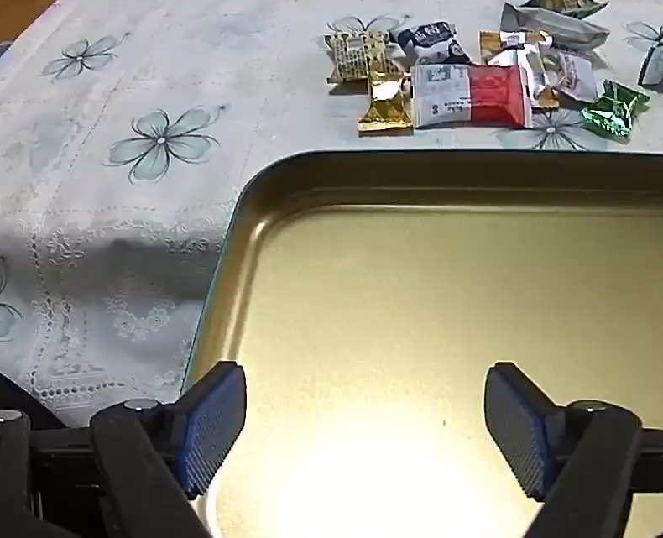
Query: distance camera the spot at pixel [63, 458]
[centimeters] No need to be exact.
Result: 9 cm
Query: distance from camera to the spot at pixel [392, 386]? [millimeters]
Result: 264 mm
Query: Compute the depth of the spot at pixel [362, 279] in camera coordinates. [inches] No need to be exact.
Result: 12 in
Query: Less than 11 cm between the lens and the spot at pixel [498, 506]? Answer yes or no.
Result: no
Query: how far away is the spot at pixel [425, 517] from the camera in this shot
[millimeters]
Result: 224 mm
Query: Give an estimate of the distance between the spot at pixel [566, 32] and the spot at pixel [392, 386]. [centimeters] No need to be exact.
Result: 31 cm
